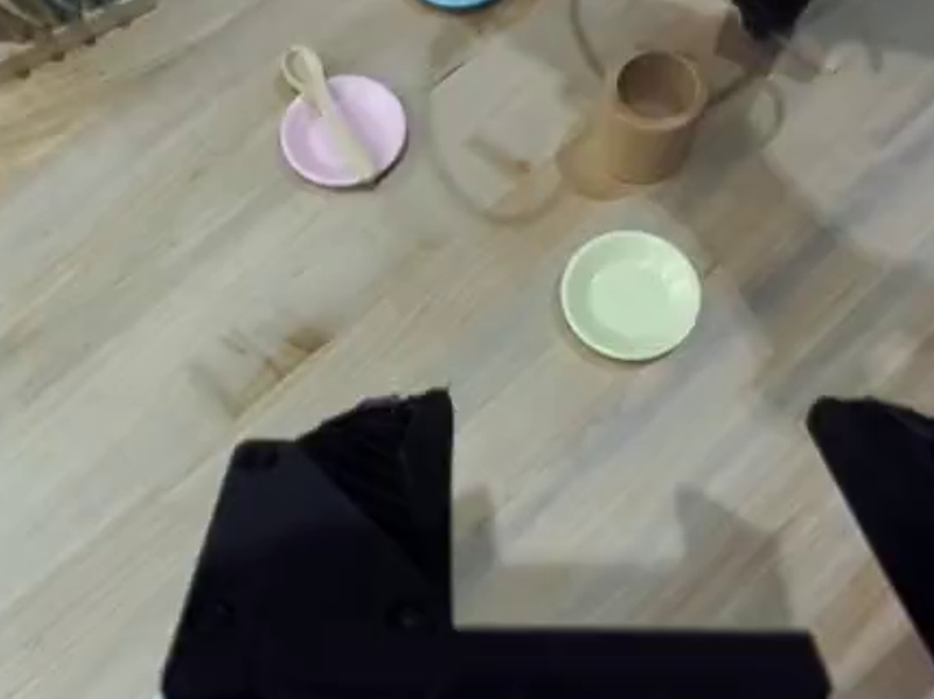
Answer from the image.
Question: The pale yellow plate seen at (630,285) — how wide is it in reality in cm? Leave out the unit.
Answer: 8

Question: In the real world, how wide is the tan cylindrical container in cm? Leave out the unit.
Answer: 5

